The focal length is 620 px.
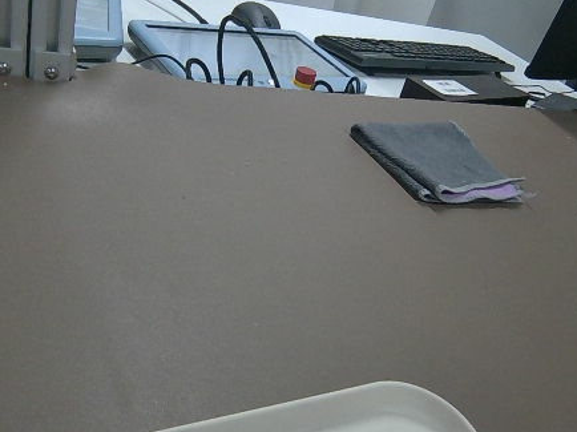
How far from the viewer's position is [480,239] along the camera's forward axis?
461 millimetres

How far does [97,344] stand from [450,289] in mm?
221

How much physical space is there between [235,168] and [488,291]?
0.648 feet

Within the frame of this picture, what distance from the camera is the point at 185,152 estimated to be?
1.491ft

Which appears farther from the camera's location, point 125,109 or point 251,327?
point 125,109

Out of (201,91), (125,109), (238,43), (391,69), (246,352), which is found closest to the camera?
(246,352)

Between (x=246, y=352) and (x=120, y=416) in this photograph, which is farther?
(x=246, y=352)

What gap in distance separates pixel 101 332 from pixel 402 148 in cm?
33.0

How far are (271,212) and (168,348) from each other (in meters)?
0.15

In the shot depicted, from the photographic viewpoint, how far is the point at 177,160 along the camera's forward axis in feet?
1.45

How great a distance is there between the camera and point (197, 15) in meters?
1.05

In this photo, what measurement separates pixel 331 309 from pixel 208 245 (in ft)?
0.27

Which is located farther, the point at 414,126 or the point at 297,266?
the point at 414,126

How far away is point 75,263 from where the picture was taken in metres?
0.33

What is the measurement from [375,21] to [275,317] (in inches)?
47.85

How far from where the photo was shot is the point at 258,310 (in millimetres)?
331

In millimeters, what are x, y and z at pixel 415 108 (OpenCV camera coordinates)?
(139, -118, 675)

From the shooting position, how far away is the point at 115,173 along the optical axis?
1.333 feet

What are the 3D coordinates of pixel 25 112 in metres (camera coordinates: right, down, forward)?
(-0.182, -0.072, 0.440)

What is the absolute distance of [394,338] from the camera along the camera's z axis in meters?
0.34

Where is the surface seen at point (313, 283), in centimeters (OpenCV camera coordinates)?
(1.5, 4.0, 36.3)

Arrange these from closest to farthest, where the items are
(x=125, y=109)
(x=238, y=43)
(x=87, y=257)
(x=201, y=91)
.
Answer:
(x=87, y=257) < (x=125, y=109) < (x=201, y=91) < (x=238, y=43)

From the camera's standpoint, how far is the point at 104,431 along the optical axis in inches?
9.77
